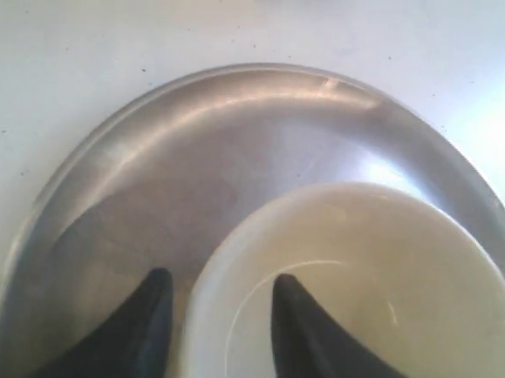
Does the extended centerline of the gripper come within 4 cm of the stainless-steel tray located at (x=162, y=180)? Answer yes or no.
Yes.
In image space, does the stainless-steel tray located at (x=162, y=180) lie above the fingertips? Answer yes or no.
Yes.
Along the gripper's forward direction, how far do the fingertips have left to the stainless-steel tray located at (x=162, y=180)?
Approximately 8.2 cm.
